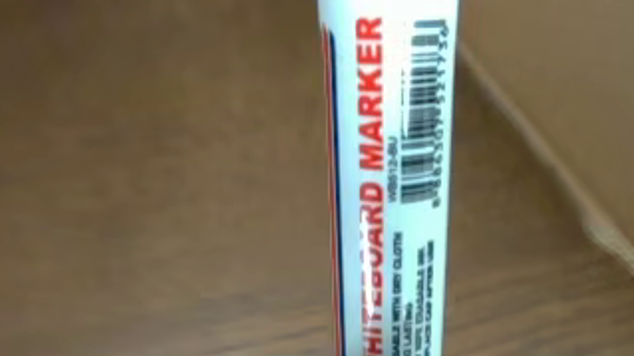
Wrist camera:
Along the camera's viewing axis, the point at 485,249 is 8 inches out.
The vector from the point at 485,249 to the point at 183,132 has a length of 5 inches.
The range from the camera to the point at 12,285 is 11 inches.
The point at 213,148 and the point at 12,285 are 4 inches apart.
